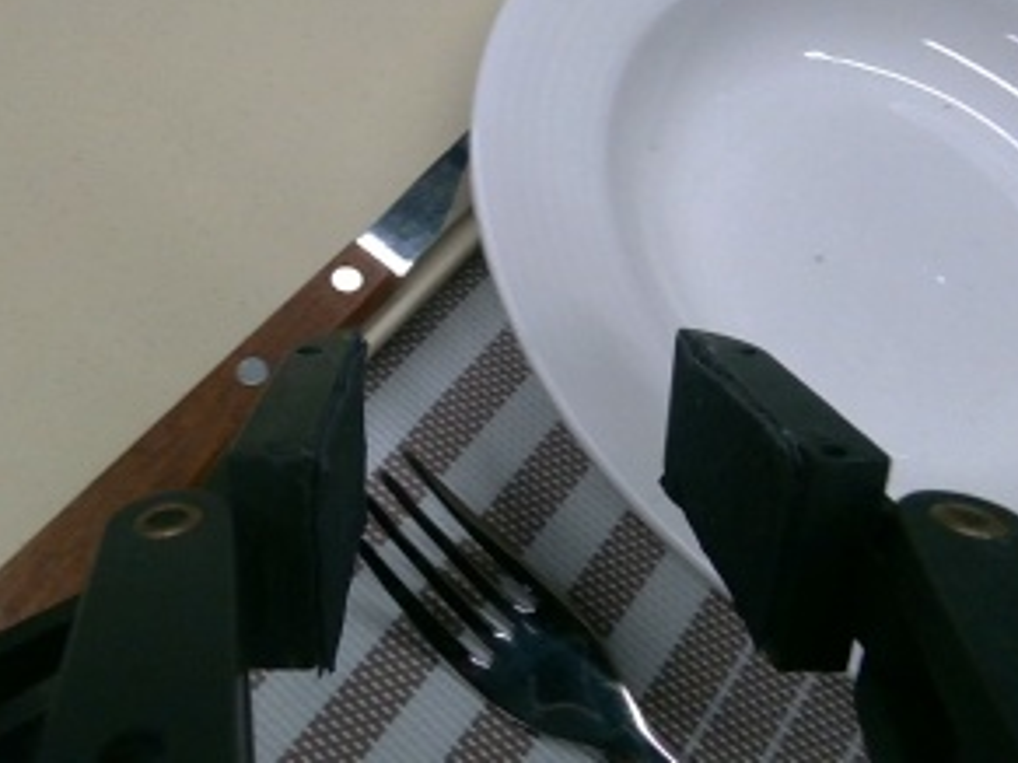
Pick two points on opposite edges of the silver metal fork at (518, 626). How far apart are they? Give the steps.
Actual size ≈ 2.3 cm
Endpoints: (466, 679), (552, 593)
Size in pixels = √((552 − 466)² + (679 − 593)²) = 122 px
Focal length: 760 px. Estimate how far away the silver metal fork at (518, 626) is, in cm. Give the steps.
Distance from the camera = focal length × actual size ÷ size in pixels = 760 × 2.3 ÷ 122 = 14.3 cm
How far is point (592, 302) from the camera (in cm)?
14.1
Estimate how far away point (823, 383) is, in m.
0.165
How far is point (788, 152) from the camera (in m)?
0.188
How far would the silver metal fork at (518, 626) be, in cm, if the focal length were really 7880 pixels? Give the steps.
Distance from the camera = focal length × actual size ÷ size in pixels = 7880 × 2.3 ÷ 122 = 148.6 cm
